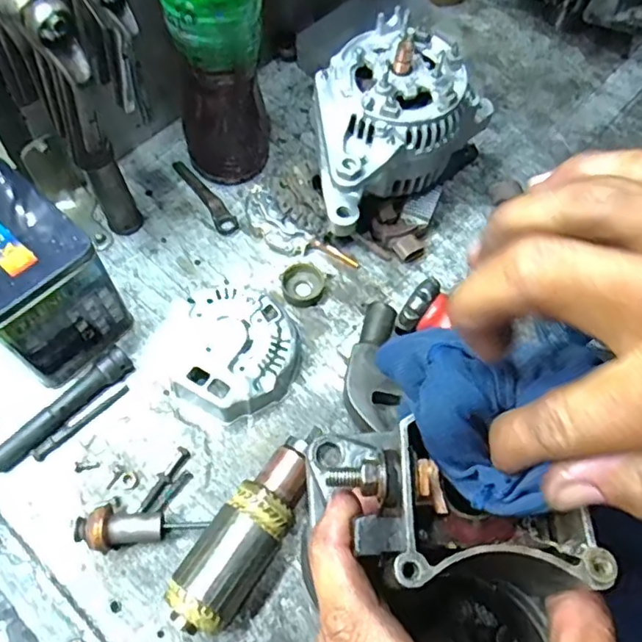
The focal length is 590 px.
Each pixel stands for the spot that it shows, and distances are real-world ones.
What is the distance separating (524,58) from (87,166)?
532 mm

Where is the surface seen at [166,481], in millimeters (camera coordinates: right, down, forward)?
(-119, 124, 454)

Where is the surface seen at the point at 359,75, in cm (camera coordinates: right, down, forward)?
(3.3, -20.9, 50.2)

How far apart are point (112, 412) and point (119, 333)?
6.9 centimetres

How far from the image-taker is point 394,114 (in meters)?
0.470

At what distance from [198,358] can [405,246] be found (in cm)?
21.8

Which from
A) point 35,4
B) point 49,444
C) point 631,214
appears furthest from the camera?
point 49,444

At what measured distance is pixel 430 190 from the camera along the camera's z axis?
22.38 inches

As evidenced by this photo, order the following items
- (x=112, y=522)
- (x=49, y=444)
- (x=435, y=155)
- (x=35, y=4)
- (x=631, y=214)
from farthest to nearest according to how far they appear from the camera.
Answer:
(x=435, y=155)
(x=49, y=444)
(x=112, y=522)
(x=35, y=4)
(x=631, y=214)

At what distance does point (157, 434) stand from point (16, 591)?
0.146 metres

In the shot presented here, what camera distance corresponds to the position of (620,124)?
67.1 centimetres

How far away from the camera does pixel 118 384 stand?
1.618 ft

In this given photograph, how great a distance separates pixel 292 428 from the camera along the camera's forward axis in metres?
0.486

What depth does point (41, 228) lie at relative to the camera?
0.414 m

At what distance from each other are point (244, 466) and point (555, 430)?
1.103 ft

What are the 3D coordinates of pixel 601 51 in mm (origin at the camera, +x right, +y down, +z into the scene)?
(346, -332, 727)

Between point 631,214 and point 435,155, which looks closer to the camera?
point 631,214

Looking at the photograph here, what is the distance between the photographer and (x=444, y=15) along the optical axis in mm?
735

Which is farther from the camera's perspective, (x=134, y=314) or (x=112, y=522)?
(x=134, y=314)

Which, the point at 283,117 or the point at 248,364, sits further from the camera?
the point at 283,117

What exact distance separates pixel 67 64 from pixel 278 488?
0.303 m

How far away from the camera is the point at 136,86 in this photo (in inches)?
15.63

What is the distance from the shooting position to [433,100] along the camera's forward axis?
0.486 metres
